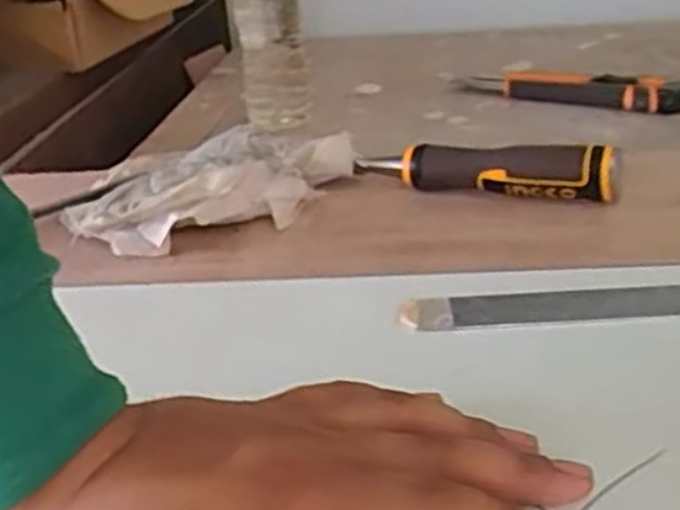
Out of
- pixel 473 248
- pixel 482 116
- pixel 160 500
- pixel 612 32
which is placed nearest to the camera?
pixel 160 500

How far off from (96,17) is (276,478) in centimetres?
67.2

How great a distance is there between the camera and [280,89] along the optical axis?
2.539 feet

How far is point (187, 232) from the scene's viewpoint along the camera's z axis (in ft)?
1.885

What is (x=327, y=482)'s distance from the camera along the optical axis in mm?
275

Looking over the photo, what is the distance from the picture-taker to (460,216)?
56.9 centimetres

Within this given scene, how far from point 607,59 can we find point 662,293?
544 millimetres

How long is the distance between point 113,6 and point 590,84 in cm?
42.8

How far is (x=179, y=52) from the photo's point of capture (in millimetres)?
1135

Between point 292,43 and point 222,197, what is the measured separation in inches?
10.44

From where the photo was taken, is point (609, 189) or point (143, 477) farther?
point (609, 189)

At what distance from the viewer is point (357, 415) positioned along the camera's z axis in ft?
1.021

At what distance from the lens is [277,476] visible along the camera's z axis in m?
0.272

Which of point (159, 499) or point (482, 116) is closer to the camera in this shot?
point (159, 499)

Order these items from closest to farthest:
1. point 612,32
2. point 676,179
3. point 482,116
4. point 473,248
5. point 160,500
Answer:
point 160,500, point 473,248, point 676,179, point 482,116, point 612,32

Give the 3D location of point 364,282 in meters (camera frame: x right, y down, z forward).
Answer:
(0.012, 0.013, 0.460)

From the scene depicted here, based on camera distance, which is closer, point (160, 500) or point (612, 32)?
point (160, 500)

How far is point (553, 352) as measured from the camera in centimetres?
39.1

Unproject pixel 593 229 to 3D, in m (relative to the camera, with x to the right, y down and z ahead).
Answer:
(0.145, -0.014, 0.547)

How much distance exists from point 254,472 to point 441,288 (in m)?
0.196

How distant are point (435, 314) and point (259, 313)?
0.276 feet

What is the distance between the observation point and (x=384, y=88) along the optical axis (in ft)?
2.839

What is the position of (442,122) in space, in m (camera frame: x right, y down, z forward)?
(0.084, -0.108, 0.774)
